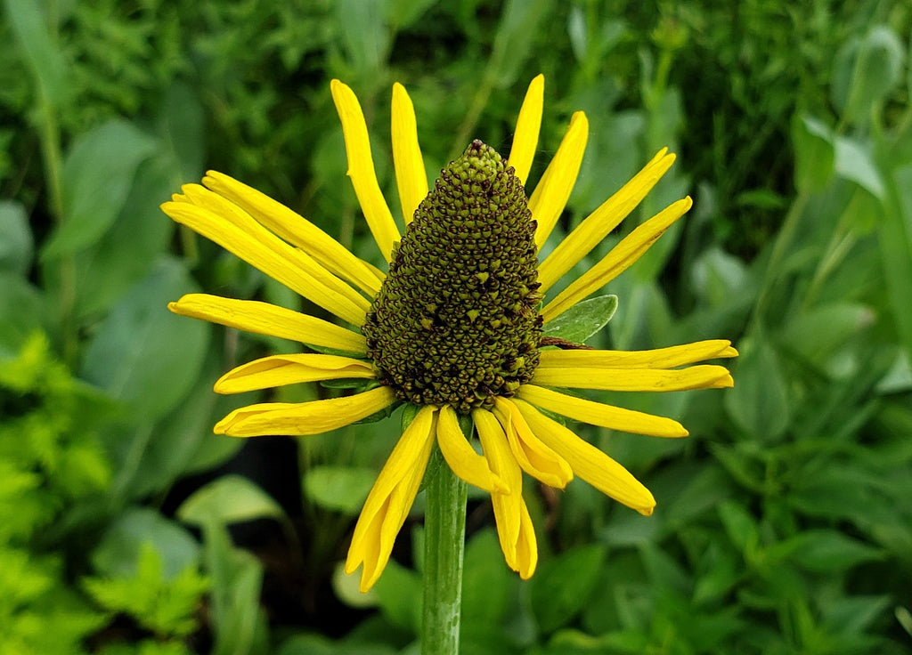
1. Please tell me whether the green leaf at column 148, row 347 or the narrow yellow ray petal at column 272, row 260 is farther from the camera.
The more distant is the green leaf.
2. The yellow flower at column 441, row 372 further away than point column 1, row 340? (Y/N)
N
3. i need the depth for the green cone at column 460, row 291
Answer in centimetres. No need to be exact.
It's roughly 20 centimetres from the lens.
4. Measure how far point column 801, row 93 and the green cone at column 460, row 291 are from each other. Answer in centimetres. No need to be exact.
That's roughly 27 centimetres.
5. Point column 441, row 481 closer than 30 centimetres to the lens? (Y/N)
Y
